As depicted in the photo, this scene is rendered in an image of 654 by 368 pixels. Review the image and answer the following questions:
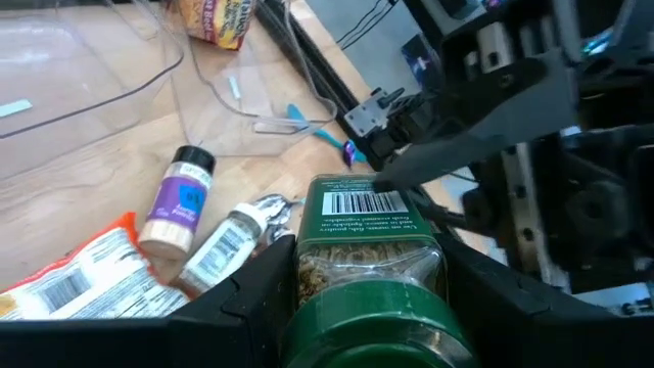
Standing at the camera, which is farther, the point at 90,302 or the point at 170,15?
the point at 170,15

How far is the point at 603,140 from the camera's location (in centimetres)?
13.3

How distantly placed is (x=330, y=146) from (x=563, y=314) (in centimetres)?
51.5

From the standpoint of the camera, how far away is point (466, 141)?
11.4 cm

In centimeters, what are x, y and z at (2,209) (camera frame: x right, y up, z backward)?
(-26.6, -1.7, -26.7)

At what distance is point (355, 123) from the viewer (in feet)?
1.979

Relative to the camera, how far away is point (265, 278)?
7.4 centimetres

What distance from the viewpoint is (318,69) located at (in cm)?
61.8

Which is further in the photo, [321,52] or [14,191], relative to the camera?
[321,52]

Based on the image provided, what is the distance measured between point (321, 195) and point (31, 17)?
423 mm

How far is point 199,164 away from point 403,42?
3338 mm

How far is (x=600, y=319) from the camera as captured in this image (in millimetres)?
45

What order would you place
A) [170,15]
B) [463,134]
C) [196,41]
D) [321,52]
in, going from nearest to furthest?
[463,134]
[170,15]
[196,41]
[321,52]

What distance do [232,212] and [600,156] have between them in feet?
1.031

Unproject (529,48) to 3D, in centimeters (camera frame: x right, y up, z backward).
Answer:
(8.6, 6.0, -14.2)

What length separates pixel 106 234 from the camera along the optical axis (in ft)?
0.911

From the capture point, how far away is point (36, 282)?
9.32 inches

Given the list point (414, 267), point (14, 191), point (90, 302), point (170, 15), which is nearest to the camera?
point (414, 267)

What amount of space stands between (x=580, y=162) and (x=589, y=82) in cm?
11.9

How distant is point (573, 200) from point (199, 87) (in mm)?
436

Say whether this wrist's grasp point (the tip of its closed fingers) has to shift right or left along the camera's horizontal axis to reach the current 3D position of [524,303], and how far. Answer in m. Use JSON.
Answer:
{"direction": "right", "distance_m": 0.027}

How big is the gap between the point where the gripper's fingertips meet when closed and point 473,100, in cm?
8.4

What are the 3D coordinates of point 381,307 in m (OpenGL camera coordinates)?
(0.010, -0.024, -0.066)

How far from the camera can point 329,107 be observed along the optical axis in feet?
1.953

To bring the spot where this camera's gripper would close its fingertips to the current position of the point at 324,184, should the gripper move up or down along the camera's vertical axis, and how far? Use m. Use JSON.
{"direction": "up", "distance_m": 0.020}

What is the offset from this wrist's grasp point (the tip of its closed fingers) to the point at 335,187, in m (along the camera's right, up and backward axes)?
(-0.008, 0.019, -0.016)

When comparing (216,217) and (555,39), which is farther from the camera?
(216,217)
